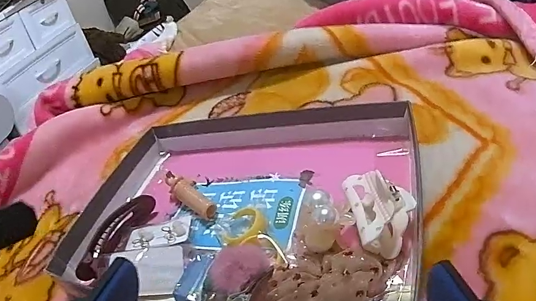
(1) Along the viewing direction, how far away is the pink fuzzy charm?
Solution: 227 mm
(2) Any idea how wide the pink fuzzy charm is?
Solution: 40 mm
